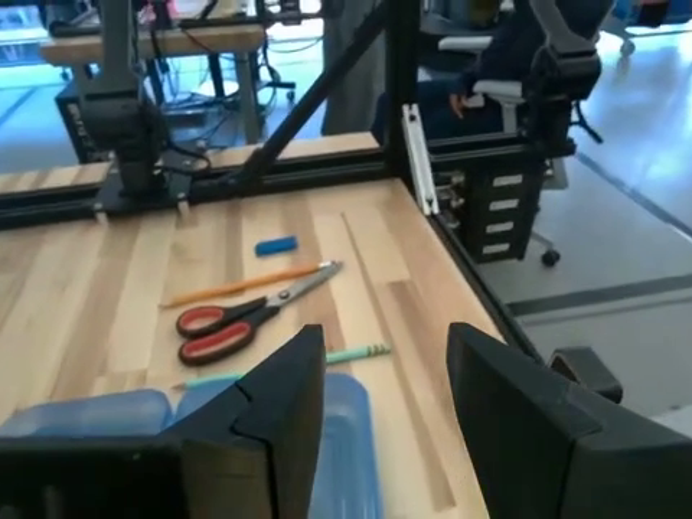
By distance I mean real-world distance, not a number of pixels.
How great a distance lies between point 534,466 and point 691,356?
1746 millimetres

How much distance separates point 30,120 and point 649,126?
3.95 meters

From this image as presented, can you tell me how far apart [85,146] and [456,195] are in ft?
7.21

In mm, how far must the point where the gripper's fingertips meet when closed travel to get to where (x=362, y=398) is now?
250

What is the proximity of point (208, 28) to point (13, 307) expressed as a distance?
5.013ft

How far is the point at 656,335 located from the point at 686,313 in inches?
7.13

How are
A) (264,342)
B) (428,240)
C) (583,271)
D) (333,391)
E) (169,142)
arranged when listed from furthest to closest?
(583,271) → (169,142) → (428,240) → (264,342) → (333,391)

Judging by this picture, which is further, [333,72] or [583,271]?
[583,271]

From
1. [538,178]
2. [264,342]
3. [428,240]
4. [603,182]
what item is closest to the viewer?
[264,342]

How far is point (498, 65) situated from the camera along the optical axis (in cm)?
145.1

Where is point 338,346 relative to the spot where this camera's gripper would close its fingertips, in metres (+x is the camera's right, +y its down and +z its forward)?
(-0.017, 0.060, 0.320)

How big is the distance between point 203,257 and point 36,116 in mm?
3314

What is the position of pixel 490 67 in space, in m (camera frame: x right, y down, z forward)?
(0.455, -0.606, 1.470)

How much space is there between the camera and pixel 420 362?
410mm

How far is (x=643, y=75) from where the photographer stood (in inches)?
144.63

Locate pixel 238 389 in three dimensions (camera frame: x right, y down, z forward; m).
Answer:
(-0.017, 0.020, 0.071)

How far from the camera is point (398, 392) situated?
0.38 metres

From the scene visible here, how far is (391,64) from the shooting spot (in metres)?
0.60

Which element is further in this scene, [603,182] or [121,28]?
[603,182]

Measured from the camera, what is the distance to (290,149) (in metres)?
0.75

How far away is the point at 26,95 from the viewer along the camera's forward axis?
3.45 metres

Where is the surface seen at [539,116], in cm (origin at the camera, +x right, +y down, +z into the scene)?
(29.0, -21.5, 69.9)

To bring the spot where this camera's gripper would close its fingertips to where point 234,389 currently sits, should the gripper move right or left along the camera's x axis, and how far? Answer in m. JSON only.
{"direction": "left", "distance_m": 0.026}

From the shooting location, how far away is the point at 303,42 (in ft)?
10.95

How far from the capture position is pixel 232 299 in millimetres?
489

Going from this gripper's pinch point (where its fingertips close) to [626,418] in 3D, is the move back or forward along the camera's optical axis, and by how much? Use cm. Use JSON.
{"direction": "back", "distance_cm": 4.7}
